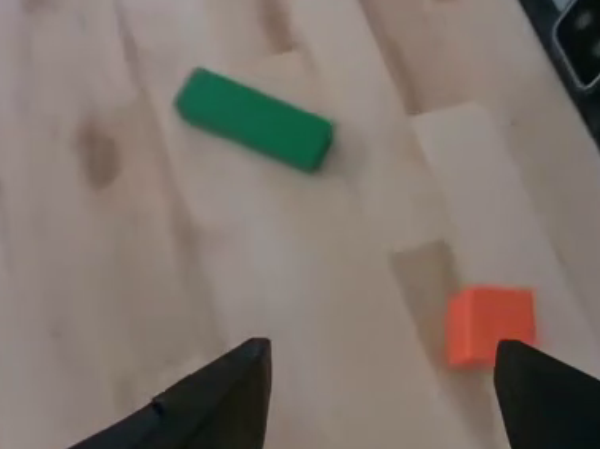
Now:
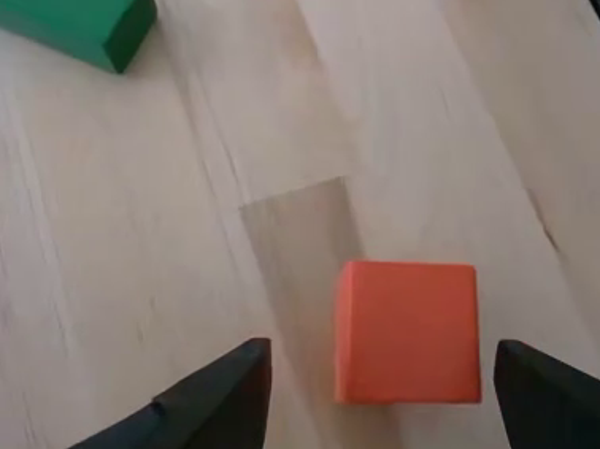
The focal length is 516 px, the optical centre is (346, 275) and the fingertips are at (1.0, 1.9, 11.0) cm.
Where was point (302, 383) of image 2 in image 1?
[429, 355]
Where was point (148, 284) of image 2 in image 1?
[336, 297]
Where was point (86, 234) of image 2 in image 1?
[299, 267]
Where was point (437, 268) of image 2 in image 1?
[515, 289]
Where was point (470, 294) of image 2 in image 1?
[529, 305]
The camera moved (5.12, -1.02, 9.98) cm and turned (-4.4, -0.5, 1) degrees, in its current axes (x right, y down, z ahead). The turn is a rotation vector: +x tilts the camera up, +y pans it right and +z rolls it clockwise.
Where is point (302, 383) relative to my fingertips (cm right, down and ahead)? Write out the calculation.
In image 1: (429, 355)
Lens distortion: small
With the camera's turn undone = (429, 355) rotated by (4.4, 0.5, -1) degrees = (434, 313)
Disparity in x = 434 - 302 = 132 px
Pixels from centre = 434 - 346 = 88 px
Depth = (focal length × move right - pixels from centre × move ahead) / disparity = (516 × 5.12 - 88 × 9.98) / 132 = (2641.92 - 878.24) / 132 = 1763.68 / 132 = 13.4 cm
Right of the camera = (x - centre x) × depth / focal length = (302 - 346) × 13.4 / 516 = -1.1 cm
Down from the camera = (y - centre y) × depth / focal length = (383 - 275) × 13.4 / 516 = 2.8 cm
From the fingertips = (right, down, depth) - fingertips = (-1.1, 2.8, 13.4) - (1.0, 1.9, 11.0) = (-2.1, 0.9, 2.4) cm
Between the fingers? no
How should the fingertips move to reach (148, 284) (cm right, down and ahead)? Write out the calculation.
In image 1: (336, 297)
Lens distortion: small
With the camera's turn undone = (336, 297) rotated by (4.4, 0.5, -1) degrees = (341, 257)
Disparity in x = 341 - 148 = 193 px
Pixels from centre = 341 - 346 = -5 px
Depth = (focal length × move right - pixels from centre × move ahead) / disparity = (516 × 5.12 - (-5) × 9.98) / 193 = (2641.92 - (-49.9)) / 193 = 2691.82 / 193 = 13.9 cm
Right of the camera = (x - centre x) × depth / focal length = (148 - 346) × 13.9 / 516 = -5.3 cm
Down from the camera = (y - centre y) × depth / focal length = (284 - 275) × 13.9 / 516 = 0.2 cm
From the fingertips = (right, down, depth) - fingertips = (-5.3, 0.2, 13.9) - (1.0, 1.9, 11.0) = (-6.3, -1.7, 2.9) cm
Between the fingers? no
